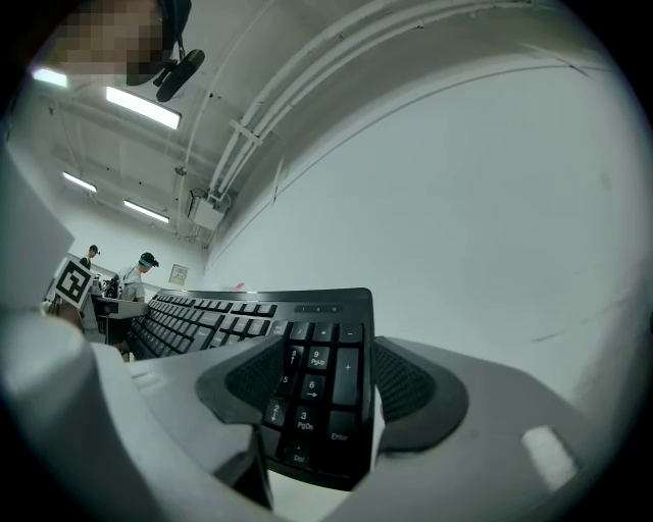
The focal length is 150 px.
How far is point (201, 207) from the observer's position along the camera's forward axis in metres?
2.339

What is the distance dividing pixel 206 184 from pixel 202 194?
0.299 m

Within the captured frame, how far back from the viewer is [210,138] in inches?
71.89

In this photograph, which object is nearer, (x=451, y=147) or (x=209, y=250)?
(x=451, y=147)

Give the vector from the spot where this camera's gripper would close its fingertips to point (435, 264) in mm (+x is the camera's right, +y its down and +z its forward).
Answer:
(292, -38, 253)

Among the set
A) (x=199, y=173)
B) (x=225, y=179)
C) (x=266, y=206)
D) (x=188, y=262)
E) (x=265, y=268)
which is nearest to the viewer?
(x=265, y=268)

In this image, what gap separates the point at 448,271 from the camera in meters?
0.332

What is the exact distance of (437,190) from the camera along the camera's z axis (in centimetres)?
40.1

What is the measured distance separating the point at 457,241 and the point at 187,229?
17.905 feet

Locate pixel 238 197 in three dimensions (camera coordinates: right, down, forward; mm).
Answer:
(-1733, -1205, 2676)

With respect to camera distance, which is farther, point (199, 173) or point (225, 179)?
point (199, 173)

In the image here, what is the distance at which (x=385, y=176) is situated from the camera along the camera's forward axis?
55.4 cm

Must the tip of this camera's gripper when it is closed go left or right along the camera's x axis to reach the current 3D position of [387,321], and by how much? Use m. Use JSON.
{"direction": "right", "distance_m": 0.176}

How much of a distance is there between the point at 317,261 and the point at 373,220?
0.947 ft

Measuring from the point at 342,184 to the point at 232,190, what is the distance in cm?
292.3

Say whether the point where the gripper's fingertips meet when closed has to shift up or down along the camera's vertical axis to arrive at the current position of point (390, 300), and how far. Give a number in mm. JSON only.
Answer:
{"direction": "down", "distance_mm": 65}

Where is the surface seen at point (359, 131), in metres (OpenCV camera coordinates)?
(0.198, -0.774, 0.770)

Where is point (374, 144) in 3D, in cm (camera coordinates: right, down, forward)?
(23.9, -57.0, 65.0)

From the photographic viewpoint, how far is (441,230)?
37.0 centimetres

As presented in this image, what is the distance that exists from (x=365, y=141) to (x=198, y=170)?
3.112m

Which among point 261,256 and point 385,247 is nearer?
point 385,247

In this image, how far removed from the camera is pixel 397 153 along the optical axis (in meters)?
0.543

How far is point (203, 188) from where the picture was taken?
2385mm

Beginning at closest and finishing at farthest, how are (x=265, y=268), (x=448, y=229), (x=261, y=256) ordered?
1. (x=448, y=229)
2. (x=265, y=268)
3. (x=261, y=256)

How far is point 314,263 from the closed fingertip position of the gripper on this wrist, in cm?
57.5

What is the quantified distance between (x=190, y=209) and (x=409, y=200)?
364.0 cm

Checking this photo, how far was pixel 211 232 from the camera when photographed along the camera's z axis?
3.730 m
